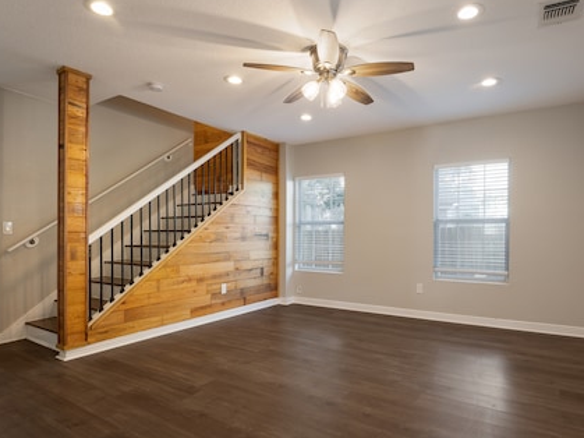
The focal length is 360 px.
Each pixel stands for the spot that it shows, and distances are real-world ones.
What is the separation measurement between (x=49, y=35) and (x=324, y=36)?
2100mm

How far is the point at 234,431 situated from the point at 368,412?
0.86 meters

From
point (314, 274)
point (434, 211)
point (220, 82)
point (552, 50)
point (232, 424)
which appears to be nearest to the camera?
point (232, 424)

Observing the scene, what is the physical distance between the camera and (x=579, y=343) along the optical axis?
11.7ft

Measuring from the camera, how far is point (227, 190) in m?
5.70

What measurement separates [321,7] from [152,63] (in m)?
1.71

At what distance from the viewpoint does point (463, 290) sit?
458 cm

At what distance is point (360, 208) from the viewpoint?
5548 mm

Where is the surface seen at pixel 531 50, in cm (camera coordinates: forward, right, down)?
(296, 197, -136)

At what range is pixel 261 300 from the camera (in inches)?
228

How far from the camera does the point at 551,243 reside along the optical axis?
4080 millimetres

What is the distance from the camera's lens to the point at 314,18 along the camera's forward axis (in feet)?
8.67

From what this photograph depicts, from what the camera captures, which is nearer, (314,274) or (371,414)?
(371,414)

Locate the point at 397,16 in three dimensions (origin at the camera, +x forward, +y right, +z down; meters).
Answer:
(2.58, 0.74, -1.38)

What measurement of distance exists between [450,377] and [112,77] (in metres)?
4.13

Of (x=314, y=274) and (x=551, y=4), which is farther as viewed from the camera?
(x=314, y=274)

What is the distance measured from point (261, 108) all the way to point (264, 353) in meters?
2.84

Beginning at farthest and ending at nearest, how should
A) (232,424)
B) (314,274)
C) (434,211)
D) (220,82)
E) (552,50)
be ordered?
(314,274)
(434,211)
(220,82)
(552,50)
(232,424)

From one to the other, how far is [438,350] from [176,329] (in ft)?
9.79

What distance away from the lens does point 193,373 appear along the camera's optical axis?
3032mm

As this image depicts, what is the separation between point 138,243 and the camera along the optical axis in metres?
5.35

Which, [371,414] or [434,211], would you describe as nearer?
[371,414]

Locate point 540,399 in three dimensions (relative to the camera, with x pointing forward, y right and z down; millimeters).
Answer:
(2362, 1752, 1274)
